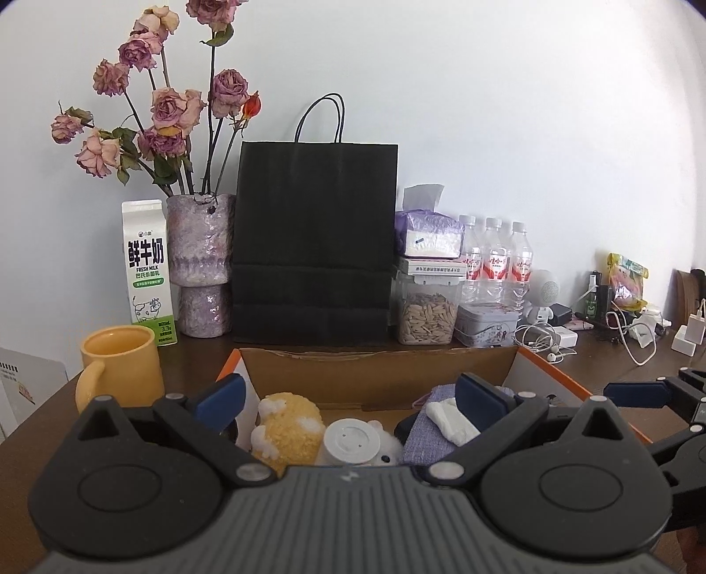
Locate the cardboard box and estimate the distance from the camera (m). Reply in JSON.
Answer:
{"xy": [380, 375], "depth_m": 0.347}

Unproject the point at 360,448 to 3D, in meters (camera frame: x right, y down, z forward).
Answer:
(0.007, 0.106, 0.210)

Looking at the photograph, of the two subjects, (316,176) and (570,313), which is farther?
(570,313)

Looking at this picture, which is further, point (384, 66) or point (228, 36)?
point (384, 66)

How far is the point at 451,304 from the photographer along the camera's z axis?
545 mm

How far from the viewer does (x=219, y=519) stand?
0.043 meters

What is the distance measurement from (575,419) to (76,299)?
879 mm

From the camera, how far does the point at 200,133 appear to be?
524mm

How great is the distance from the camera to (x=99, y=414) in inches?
2.74

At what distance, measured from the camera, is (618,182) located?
2.098 ft

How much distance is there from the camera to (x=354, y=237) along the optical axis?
0.505 m

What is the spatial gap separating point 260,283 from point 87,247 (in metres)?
0.461

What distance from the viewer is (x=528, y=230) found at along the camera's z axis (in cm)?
64.6

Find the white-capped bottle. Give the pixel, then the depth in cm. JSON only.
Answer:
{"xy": [352, 444], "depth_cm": 21.3}

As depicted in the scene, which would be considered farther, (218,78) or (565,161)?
(565,161)

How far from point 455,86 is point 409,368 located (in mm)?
576

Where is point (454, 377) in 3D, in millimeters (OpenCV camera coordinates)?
(119, 95, 358)

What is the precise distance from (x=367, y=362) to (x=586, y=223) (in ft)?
2.281

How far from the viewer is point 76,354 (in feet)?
2.006

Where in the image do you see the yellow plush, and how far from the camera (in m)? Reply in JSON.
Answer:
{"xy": [287, 426], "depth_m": 0.224}
